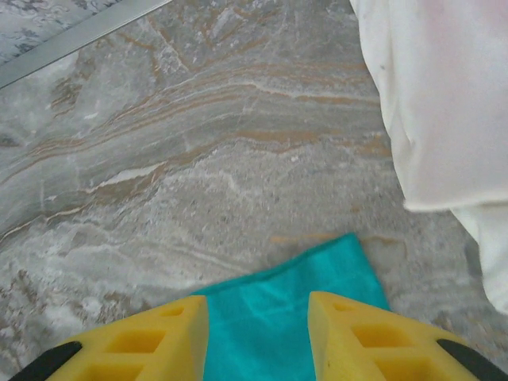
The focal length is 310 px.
Query: How far forward of the tool tip is the teal cloth located at (259, 341), along the tool axis (centimeters)?
Result: 4.4
Query: The teal cloth located at (259, 341): lateral and vertical shift needed to align the TCP (centimeters)?
Result: 0.2 to the right and 7.0 down
